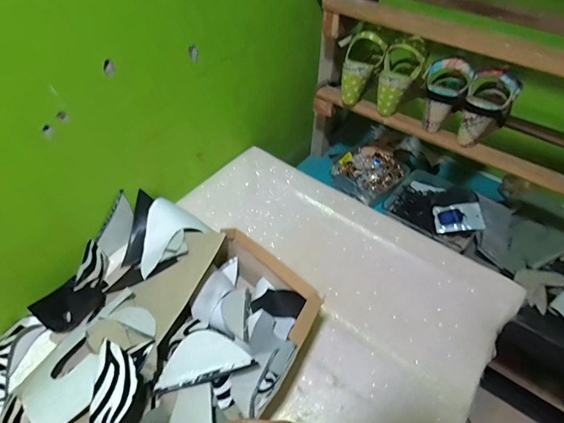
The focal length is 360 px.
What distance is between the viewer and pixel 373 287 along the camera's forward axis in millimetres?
635

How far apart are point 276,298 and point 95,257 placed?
1.011 feet

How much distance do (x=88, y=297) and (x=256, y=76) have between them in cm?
52.4

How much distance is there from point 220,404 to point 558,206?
0.901 m

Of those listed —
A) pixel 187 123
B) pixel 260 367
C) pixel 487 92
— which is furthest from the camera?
pixel 487 92

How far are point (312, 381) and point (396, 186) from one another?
1.771 feet

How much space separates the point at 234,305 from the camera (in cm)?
52.9

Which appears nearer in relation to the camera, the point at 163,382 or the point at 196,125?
the point at 163,382

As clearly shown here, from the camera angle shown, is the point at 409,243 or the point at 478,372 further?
the point at 409,243

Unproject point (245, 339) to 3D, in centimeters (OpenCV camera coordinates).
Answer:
(-5.0, 17.6, 49.3)

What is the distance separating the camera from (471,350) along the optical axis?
0.563 metres

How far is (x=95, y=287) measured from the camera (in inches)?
22.91

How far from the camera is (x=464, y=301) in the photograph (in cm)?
61.1

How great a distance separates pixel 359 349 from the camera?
0.559 m

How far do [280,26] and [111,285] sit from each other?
58.9 centimetres

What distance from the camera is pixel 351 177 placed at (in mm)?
894

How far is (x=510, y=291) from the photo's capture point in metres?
0.610

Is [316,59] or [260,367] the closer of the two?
[260,367]

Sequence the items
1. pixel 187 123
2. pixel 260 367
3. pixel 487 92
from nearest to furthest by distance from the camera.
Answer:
pixel 260 367 → pixel 187 123 → pixel 487 92

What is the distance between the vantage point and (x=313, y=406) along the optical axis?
0.501 meters

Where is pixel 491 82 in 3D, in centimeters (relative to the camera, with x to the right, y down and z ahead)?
(42.8, -26.3, 73.4)

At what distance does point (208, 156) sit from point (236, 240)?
0.834 ft

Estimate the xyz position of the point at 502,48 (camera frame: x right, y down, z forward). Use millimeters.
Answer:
(347, -257, 567)
